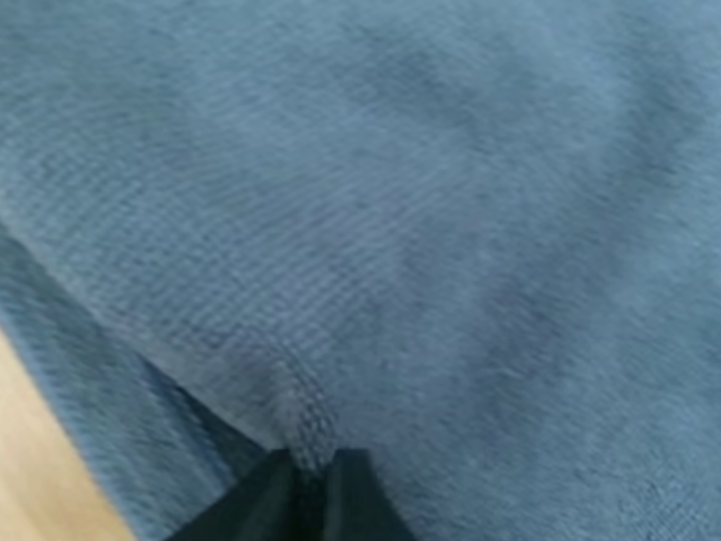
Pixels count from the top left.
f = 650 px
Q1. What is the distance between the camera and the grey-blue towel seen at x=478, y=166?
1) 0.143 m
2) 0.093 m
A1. 1)

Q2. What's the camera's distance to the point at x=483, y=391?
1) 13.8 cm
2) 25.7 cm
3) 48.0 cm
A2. 1)

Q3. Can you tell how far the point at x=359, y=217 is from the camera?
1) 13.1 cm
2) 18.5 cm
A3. 1)

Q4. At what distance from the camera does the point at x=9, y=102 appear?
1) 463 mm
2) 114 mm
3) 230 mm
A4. 2)

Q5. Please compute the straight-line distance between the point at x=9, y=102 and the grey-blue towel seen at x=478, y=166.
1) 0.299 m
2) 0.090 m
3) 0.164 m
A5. 2)

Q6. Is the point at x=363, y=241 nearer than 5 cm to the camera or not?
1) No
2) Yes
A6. 1)

